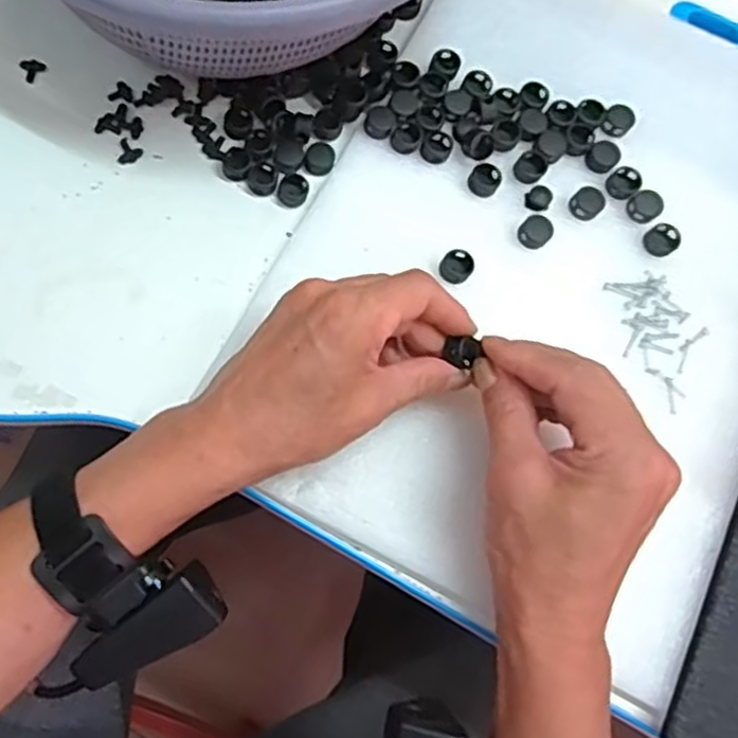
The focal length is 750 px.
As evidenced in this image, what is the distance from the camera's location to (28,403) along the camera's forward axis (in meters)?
0.367

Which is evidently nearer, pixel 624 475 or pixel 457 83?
pixel 624 475

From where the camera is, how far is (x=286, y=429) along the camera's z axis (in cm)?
33.0

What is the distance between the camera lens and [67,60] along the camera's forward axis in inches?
16.64

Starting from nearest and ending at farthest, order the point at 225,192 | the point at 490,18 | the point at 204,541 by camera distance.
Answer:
the point at 225,192 < the point at 490,18 < the point at 204,541

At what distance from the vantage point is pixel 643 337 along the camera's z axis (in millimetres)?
433

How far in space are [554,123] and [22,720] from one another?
18.69 inches

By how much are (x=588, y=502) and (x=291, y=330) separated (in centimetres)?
13.9

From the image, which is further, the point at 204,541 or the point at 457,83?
the point at 204,541

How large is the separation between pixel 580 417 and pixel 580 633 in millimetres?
90

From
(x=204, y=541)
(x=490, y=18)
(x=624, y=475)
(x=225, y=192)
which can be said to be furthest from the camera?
(x=204, y=541)

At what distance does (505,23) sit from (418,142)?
0.102m

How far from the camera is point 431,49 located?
17.84 inches

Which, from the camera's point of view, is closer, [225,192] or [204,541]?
[225,192]

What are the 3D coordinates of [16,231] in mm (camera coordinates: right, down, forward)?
(-197, -77, 392)

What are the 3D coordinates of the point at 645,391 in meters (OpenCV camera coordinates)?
(0.140, 0.010, 0.423)

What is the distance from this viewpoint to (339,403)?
33.6 cm

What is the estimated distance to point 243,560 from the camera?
3.351 feet

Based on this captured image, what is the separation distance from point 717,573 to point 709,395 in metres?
0.090

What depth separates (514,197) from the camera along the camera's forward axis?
44.0cm

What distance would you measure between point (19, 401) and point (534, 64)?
35.1 cm

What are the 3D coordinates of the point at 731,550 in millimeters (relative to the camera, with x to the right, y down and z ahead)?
(171, 87, 402)

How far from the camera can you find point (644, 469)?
0.318 metres
